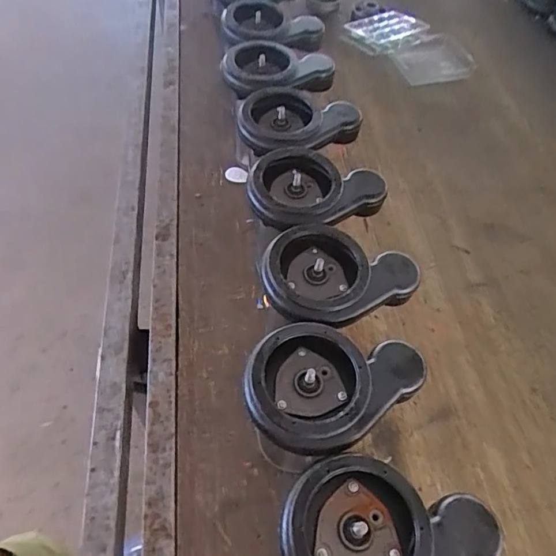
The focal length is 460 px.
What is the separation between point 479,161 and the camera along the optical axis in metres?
0.921

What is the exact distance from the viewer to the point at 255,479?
1.780 feet

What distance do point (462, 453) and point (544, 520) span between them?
0.363 feet

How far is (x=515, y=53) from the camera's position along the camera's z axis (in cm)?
112.1

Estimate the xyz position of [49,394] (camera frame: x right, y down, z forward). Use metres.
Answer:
(-0.686, 0.349, 1.392)

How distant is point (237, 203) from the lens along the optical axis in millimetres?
770

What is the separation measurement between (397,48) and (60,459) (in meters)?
1.400

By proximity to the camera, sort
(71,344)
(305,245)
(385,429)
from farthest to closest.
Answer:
(71,344), (385,429), (305,245)

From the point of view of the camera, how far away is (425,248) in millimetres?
781

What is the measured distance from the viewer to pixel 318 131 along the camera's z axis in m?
0.637

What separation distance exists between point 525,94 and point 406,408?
851mm

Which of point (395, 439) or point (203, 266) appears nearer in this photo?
point (395, 439)

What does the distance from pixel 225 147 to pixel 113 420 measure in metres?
0.492

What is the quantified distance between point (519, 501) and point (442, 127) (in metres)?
0.712

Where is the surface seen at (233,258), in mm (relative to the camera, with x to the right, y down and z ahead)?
(-69, -30, 716)

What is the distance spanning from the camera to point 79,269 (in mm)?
1659

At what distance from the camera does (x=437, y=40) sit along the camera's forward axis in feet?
3.709

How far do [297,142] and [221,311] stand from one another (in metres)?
0.260

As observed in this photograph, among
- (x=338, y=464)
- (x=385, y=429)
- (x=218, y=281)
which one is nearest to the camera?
(x=338, y=464)

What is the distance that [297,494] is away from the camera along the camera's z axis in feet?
1.215

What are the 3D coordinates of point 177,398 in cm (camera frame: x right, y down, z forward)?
(-13.0, 15.5, 59.6)

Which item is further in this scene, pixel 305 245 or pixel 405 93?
pixel 405 93

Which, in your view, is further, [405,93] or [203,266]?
[405,93]
